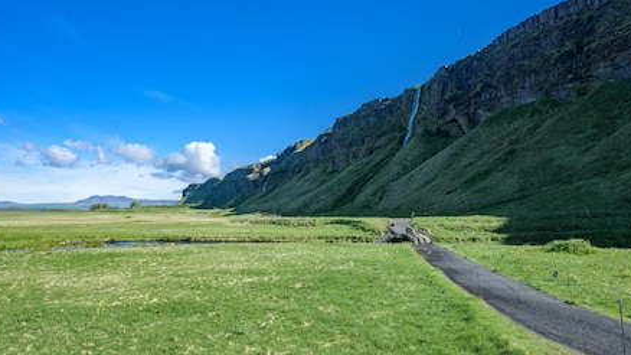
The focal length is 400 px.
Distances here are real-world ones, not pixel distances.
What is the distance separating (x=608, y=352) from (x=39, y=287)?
36.4 meters

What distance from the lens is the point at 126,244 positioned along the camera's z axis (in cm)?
6719

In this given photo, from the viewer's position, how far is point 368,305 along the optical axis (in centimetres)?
2552

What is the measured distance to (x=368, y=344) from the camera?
18.8 m

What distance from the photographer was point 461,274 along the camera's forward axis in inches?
1413

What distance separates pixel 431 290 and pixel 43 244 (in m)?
64.0

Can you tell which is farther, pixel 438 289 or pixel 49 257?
pixel 49 257

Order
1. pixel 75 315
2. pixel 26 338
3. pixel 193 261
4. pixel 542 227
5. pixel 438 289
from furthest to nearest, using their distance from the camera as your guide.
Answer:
pixel 542 227
pixel 193 261
pixel 438 289
pixel 75 315
pixel 26 338

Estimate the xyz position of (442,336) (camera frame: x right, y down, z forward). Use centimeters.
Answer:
(553, 705, 1925)

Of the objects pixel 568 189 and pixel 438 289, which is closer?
pixel 438 289

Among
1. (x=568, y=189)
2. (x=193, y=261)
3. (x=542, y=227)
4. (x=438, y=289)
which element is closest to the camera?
(x=438, y=289)

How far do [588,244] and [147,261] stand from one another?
4835 cm

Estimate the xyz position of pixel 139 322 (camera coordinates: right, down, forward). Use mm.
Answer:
(-10006, 8130, 22259)

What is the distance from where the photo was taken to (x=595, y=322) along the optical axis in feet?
68.3

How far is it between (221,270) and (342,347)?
22463 mm

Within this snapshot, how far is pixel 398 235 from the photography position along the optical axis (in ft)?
221

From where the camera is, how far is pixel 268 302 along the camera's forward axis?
2631 centimetres

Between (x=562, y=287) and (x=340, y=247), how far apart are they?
32774 millimetres

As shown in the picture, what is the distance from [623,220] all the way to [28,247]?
87.3m

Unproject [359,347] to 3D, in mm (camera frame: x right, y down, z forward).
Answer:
(1776, 7315, 18373)

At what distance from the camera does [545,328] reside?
20.3 meters

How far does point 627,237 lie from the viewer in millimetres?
54112

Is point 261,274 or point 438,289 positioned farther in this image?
point 261,274
